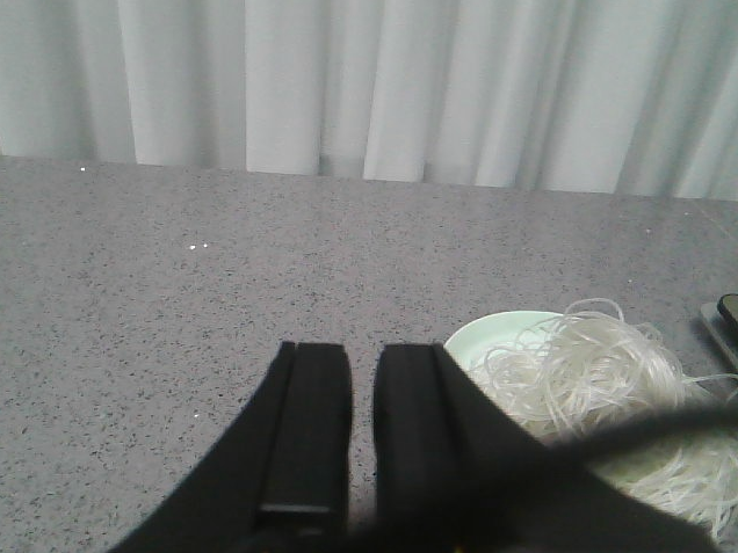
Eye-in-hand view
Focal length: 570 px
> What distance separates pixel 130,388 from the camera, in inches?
About 15.3 in.
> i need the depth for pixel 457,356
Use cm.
I'd estimate 42.0 cm.
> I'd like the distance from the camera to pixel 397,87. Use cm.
Approximately 64.9 cm.
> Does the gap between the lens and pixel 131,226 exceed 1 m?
no
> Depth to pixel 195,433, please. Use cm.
It's roughly 36.2 cm from the lens.
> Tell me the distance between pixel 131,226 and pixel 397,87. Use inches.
The distance is about 12.9 in.
